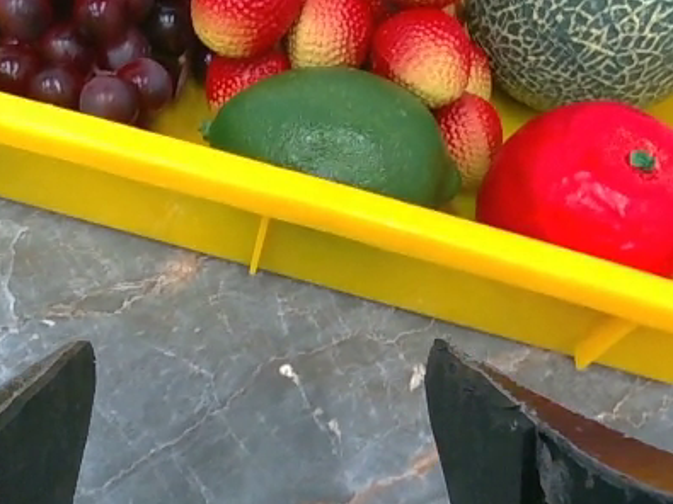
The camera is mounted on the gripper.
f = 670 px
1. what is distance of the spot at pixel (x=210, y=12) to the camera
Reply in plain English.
Depth: 23.6 cm.
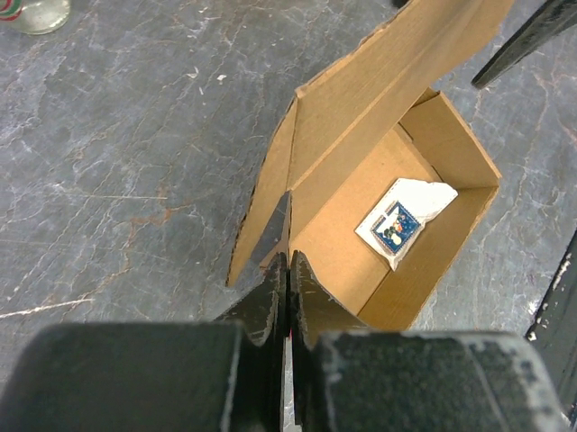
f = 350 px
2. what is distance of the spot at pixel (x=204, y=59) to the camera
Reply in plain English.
Depth: 31.9 cm.
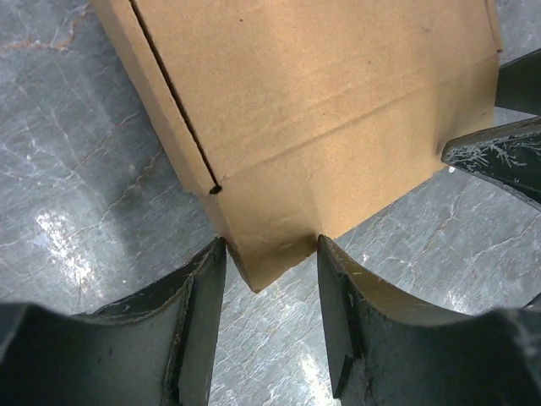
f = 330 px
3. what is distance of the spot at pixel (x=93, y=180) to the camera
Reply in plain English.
Depth: 15.3 cm.
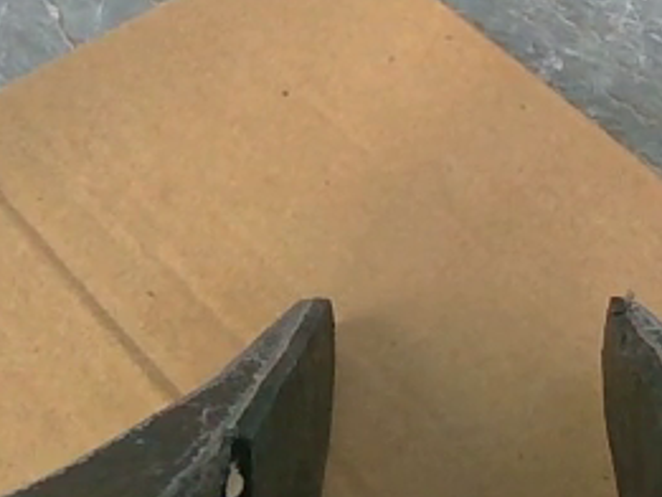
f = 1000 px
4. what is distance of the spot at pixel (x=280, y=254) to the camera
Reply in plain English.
Depth: 16.5 cm.
